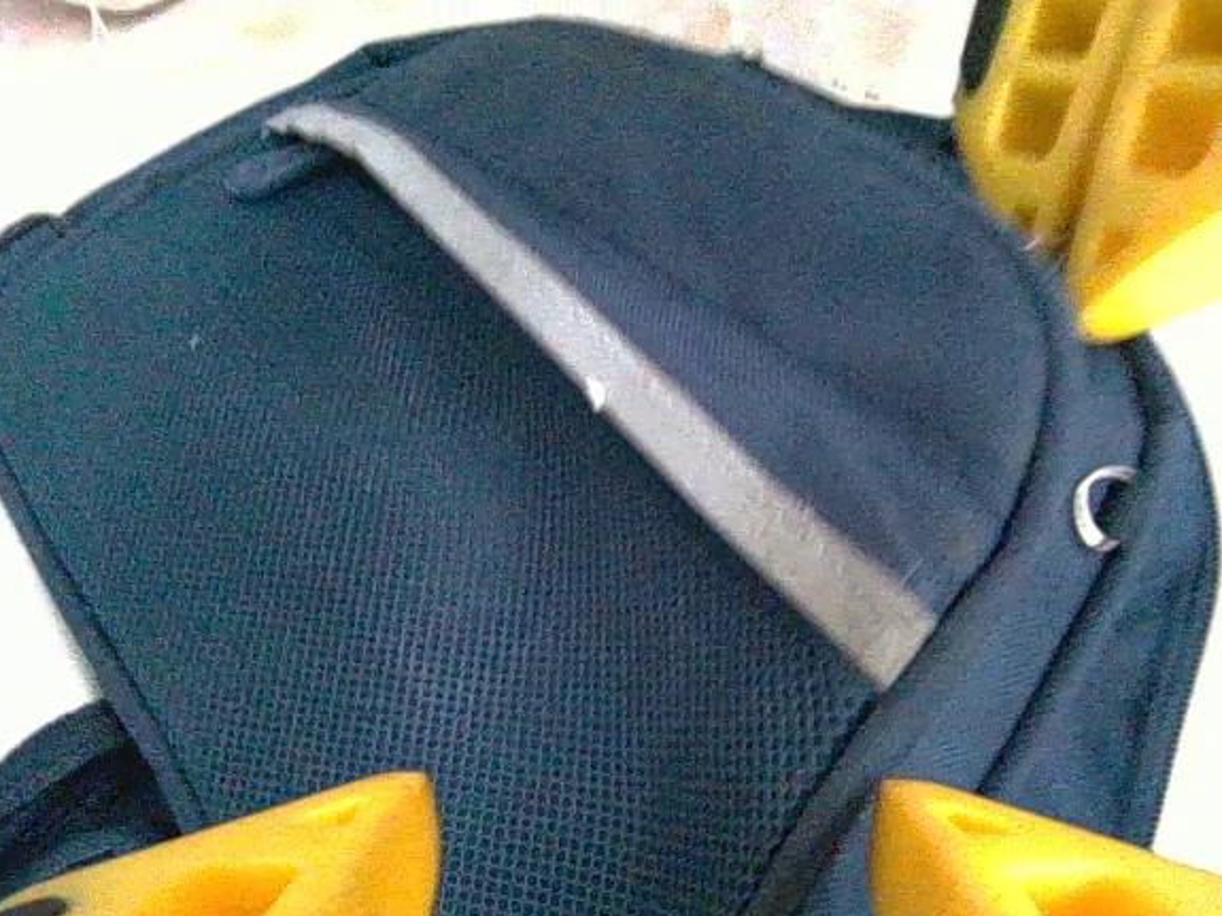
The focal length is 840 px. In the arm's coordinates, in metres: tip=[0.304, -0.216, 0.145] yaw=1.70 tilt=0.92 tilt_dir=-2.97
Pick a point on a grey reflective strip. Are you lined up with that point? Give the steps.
Grey reflective strip: pixel (710, 483)
Where the gripper would land if lowered straight down: (660, 839)
Error right in the picture ≈ 0.007 m
Error up in the picture ≈ 0.047 m
Picture right, in the arm's axes = (cos(yaw), sin(yaw)) = (cos(1.70), sin(1.70)) = (-0.129, 0.992)
Picture up, in the arm's axes = (-sin(yaw), cos(yaw)) = (-0.992, -0.129)
Move = error right · picture right + error up · picture up = 0.007 · (-0.129, 0.992) + 0.047 · (-0.992, -0.129) = (-0.048, 0.001) m
Target = tip + move = (0.304, -0.216) + (-0.048, 0.001) = (0.256, -0.215) m
Length of the move = √((-0.048)² + 0.001²) = 0.048 m
Lined up (within 0.02 m)? 0.048 ≥ 0.02, so no
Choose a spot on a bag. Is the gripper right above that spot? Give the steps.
Bag: pixel (564, 419)
Where the gripper would land if lowered straight down: (660, 839)
Error right in the picture ≈ -0.017 m
Error up in the picture ≈ 0.070 m
Picture right, in the arm's axes = (cos(yaw), sin(yaw)) = (cos(1.70), sin(1.70)) = (-0.129, 0.992)
Picture up, in the arm's axes = (-sin(yaw), cos(yaw)) = (-0.992, -0.129)
Move = error right · picture right + error up · picture up = -0.017 · (-0.129, 0.992) + 0.070 · (-0.992, -0.129) = (-0.067, -0.026) m
Target = tip + move = (0.304, -0.216) + (-0.067, -0.026) = (0.237, -0.242) m
Length of the move = √((-0.067)² + (-0.026)²) = 0.072 m
Lined up (within 0.02 m)? 0.072 ≥ 0.02, so no
